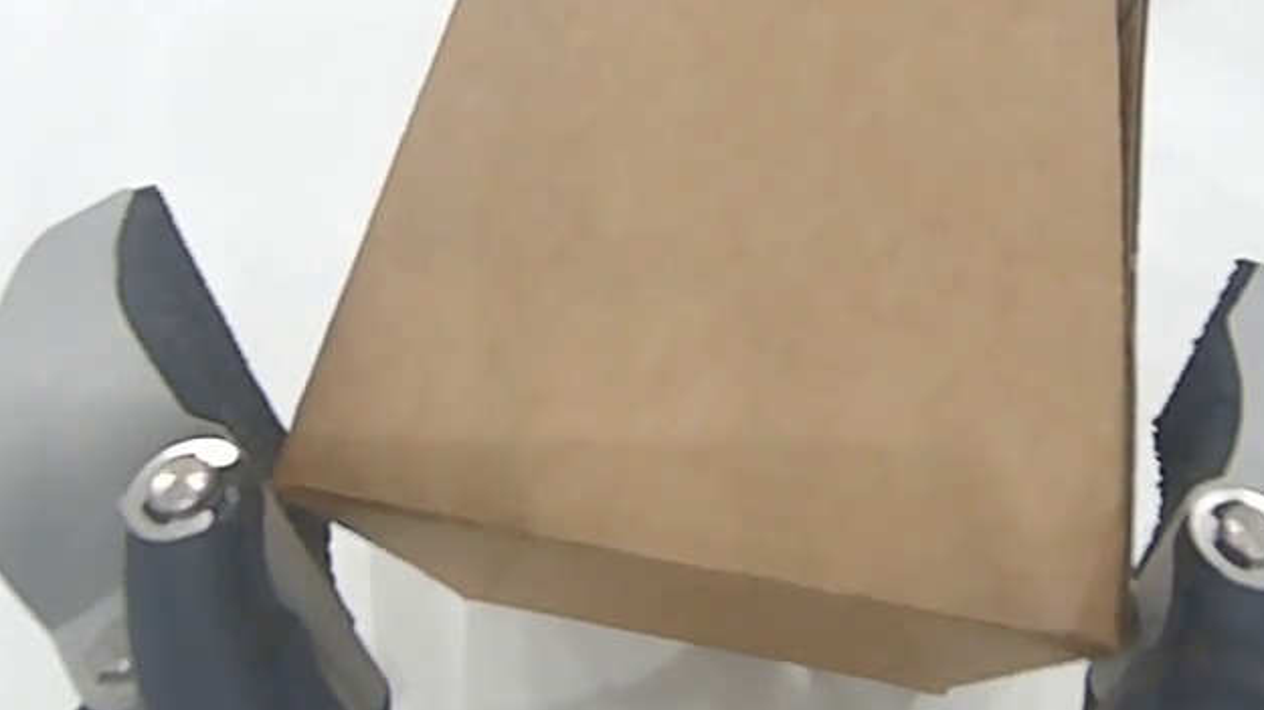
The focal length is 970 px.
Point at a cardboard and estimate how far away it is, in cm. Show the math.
Pixel: (733, 316)
Edges: (395, 161), (1129, 308)
Span in pixels = sqrt((1129 - 395)**2 + (308 - 161)**2) = 749 px
Real span ~ 8.1 cm
Depth = focal length * real span / span in pixels = 970 * 8.1 / 749 = 10.5 cm
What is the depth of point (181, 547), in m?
0.076
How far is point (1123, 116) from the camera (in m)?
0.114
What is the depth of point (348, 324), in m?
0.099
